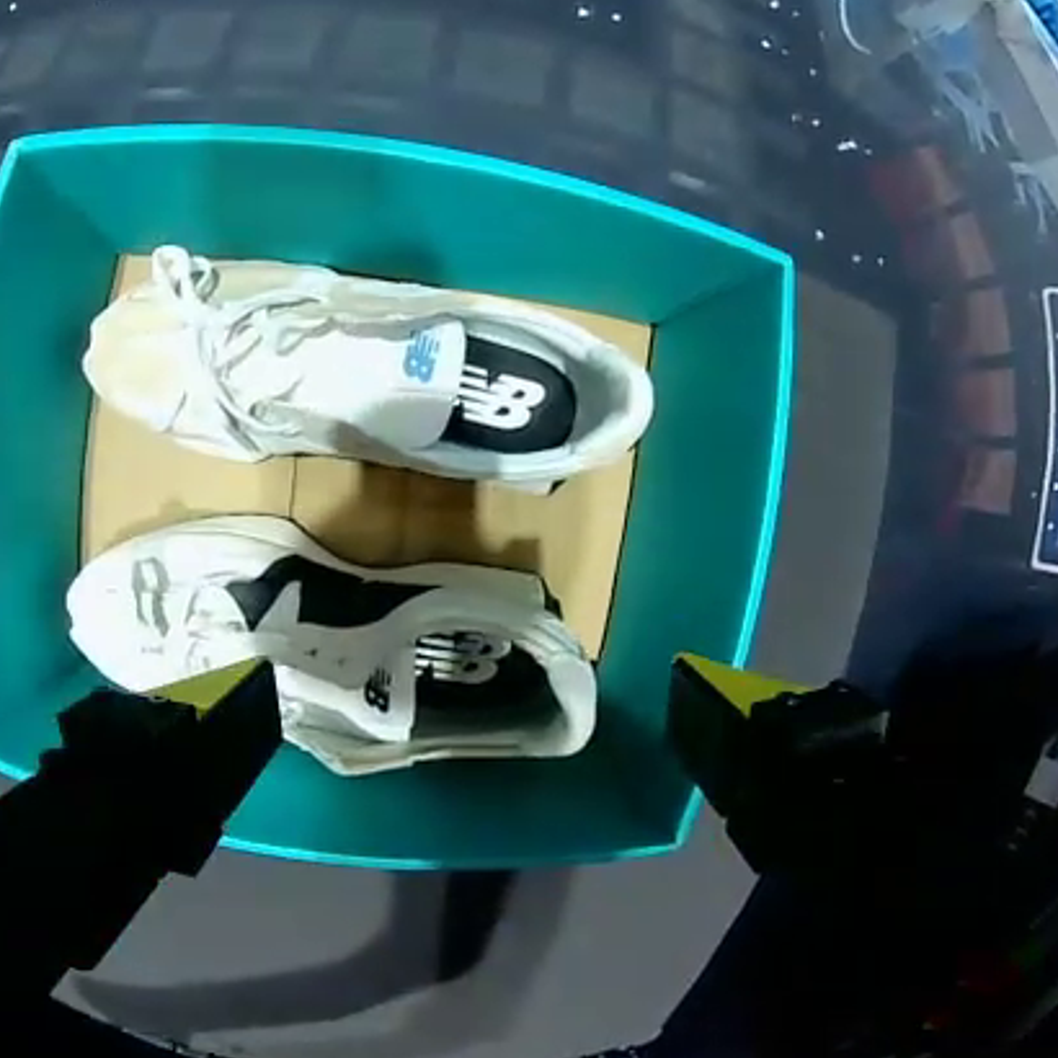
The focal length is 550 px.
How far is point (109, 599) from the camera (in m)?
0.233
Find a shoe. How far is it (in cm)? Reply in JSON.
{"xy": [189, 584], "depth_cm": 24.6}
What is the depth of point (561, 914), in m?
0.370
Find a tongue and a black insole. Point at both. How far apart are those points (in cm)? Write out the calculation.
Tongue: at (385, 385), depth ≈ 24.5 cm
Black insole: at (517, 406), depth ≈ 26.2 cm
Gap across the image ≈ 6.2 cm
Depth gap = 26.2 - 24.5 = 1.7 cm
Distance = sqrt(gap across the image^2 + depth gap^2) = sqrt(6.2^2 + 1.7^2) = 6.4 cm
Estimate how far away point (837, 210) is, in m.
0.381
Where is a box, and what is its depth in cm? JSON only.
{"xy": [236, 192], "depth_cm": 21.2}
